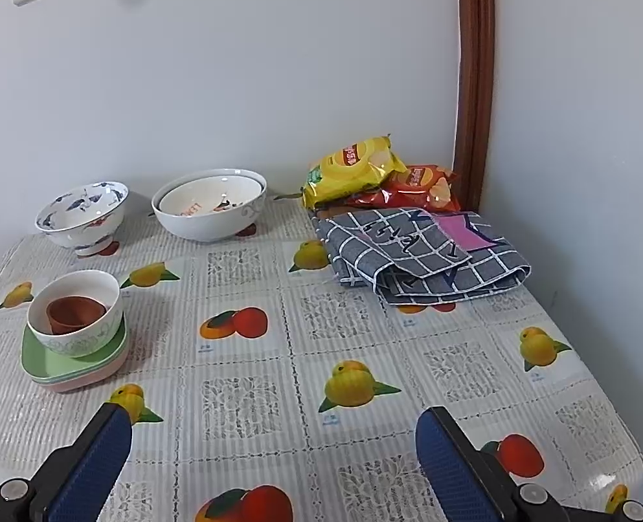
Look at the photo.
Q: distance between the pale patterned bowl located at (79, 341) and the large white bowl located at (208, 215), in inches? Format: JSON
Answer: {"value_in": 10.7}
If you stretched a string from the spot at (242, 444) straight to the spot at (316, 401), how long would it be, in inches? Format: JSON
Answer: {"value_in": 3.4}
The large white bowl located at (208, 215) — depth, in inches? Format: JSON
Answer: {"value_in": 22.4}
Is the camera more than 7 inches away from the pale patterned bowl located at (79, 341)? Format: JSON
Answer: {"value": true}
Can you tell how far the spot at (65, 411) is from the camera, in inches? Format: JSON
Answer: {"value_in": 13.8}
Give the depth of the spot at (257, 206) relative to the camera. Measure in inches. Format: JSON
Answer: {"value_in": 24.3}
